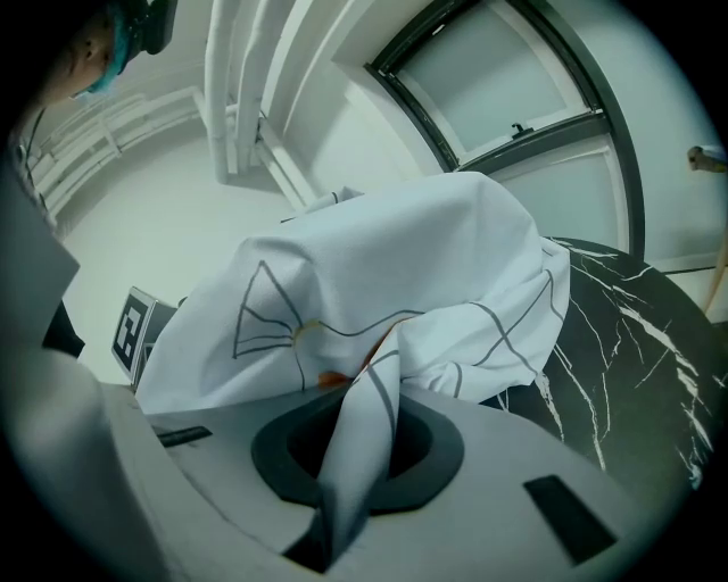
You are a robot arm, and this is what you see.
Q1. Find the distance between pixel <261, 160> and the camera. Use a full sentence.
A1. The range from the camera to pixel <261, 160> is 119.6 cm.

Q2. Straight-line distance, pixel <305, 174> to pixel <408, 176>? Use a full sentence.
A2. The direct distance between pixel <305, 174> and pixel <408, 176> works out to 87.1 cm.

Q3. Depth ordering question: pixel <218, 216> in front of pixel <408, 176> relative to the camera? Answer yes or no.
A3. no

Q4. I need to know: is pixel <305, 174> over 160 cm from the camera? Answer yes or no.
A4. no

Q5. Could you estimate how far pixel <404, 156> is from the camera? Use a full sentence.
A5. Pixel <404, 156> has a depth from the camera of 65.1 cm.

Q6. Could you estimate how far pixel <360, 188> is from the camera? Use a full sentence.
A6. The camera is separated from pixel <360, 188> by 94.0 cm.

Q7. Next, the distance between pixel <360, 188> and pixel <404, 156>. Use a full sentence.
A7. Pixel <360, 188> and pixel <404, 156> are 35.5 cm apart.

